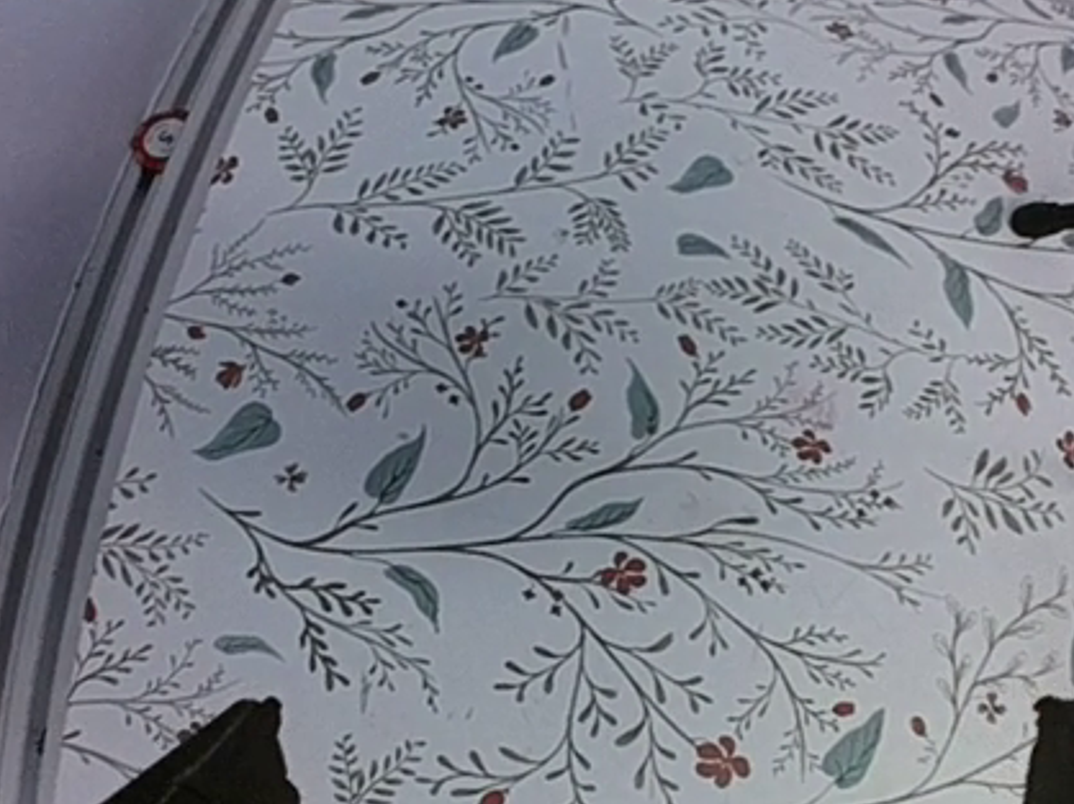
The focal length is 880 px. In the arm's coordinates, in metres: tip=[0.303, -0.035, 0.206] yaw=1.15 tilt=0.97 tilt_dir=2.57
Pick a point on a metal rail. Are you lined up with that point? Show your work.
Metal rail: pixel (145, 312)
Where the gripper would land if lowered straight down: (538, 765)
Offset right in the image ≈ -0.175 m
Offset up in the image ≈ 0.163 m
Image right, in the arm's axes = (cos(yaw), sin(yaw)) = (cos(1.15), sin(1.15)) = (0.408, 0.913)
Image up, in the arm's axes = (-sin(yaw), cos(yaw)) = (-0.913, 0.408)
Move = offset right × image right + offset up × image up = -0.175 × (0.408, 0.913) + 0.163 × (-0.913, 0.408) = (-0.220, -0.093) m
Goal = tip + move = (0.303, -0.035) + (-0.220, -0.093) = (0.083, -0.128) m
Distance to move = √((-0.220)² + (-0.093)²) = 0.239 m
Lined up (within 0.02 m)? 0.239 ≥ 0.02, so no
